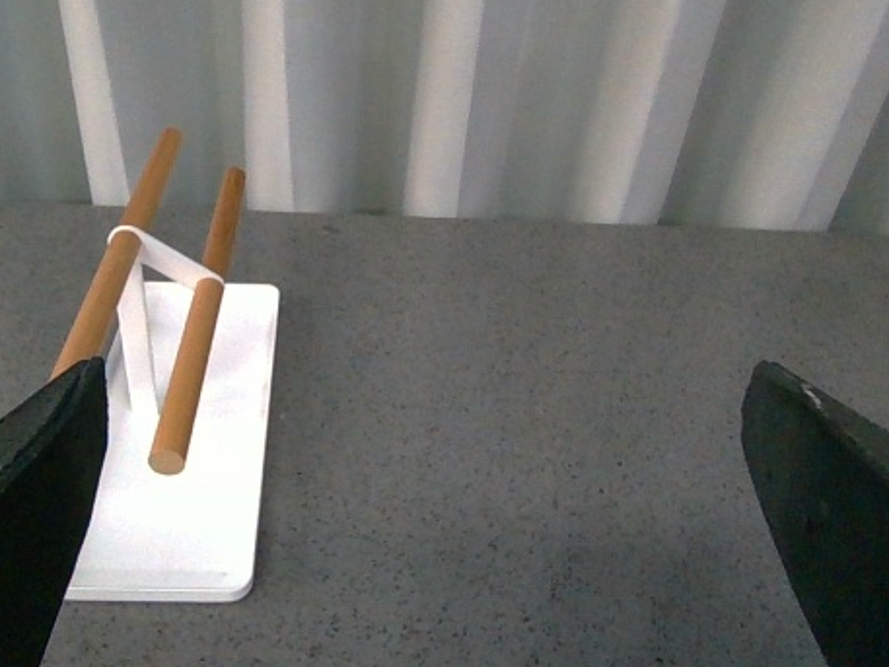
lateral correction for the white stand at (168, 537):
Left
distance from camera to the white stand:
15.7 in
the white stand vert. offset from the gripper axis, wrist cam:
Down: 10.5 in
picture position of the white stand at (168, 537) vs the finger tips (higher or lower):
Lower
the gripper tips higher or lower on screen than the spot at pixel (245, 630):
Higher
